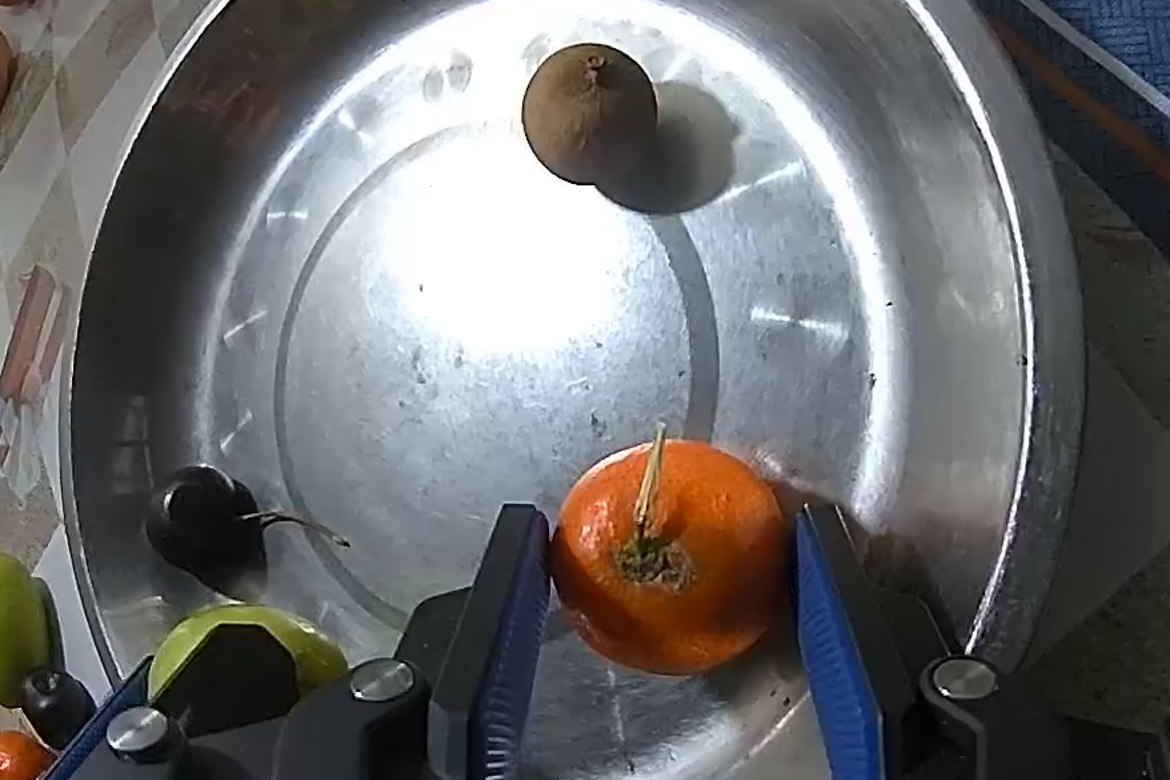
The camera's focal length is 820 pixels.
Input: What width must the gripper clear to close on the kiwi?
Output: Something like 2.5 centimetres.
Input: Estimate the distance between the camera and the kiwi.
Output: 14.2 centimetres or so.
